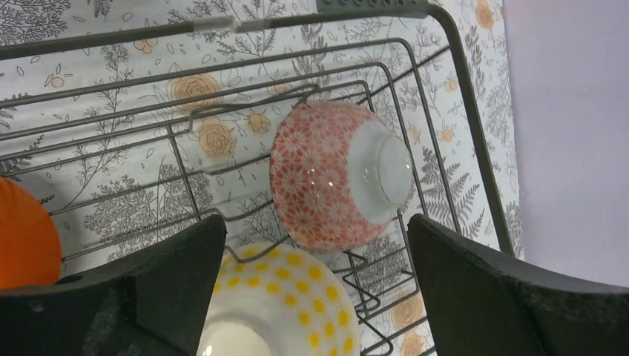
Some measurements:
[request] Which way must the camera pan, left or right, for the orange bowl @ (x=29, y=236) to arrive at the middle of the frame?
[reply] Left.
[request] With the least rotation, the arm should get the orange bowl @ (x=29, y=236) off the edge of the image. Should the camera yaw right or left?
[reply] Right.
